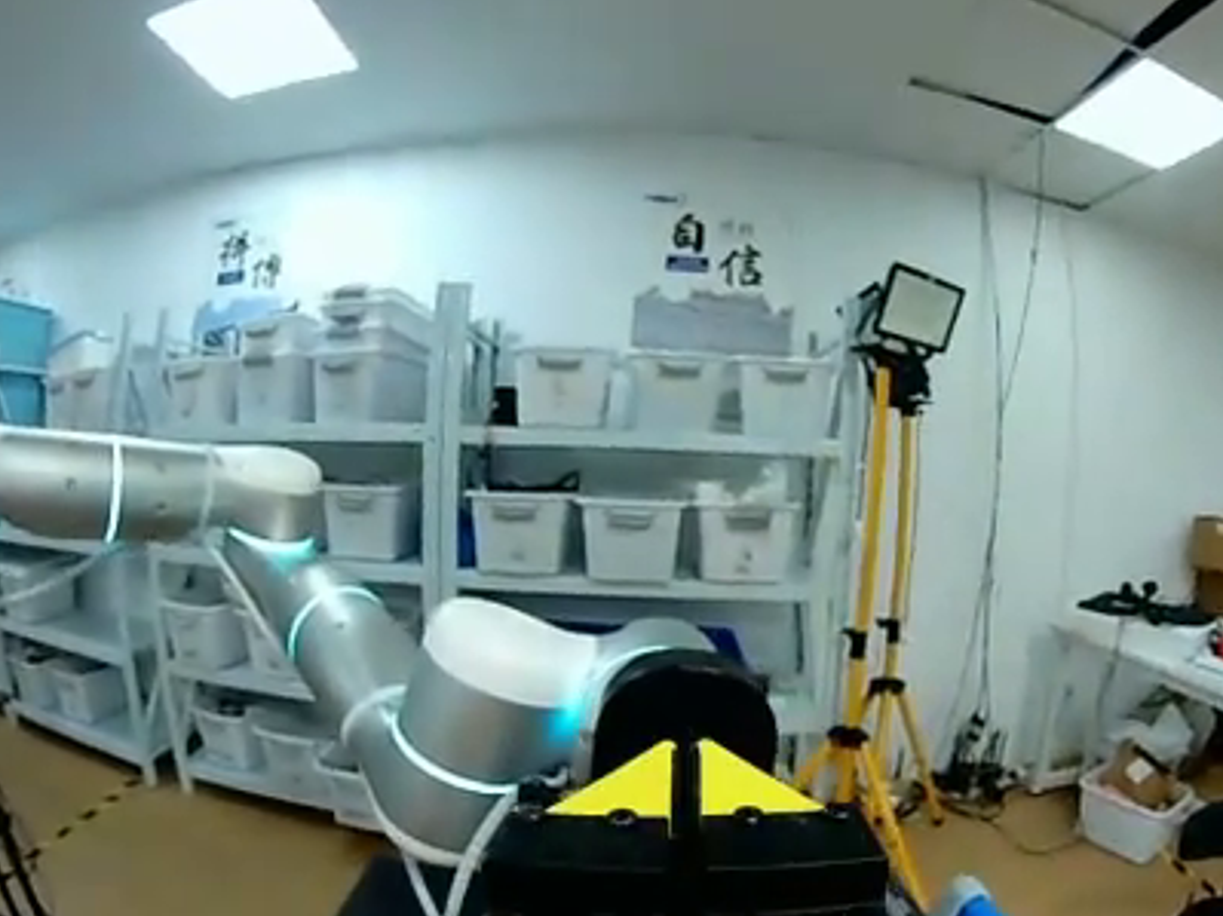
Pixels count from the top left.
Width across the small white box located at (626, 531), please. Reply in plain English. The real width of the small white box located at (626, 531) is roughly 0.24 meters.
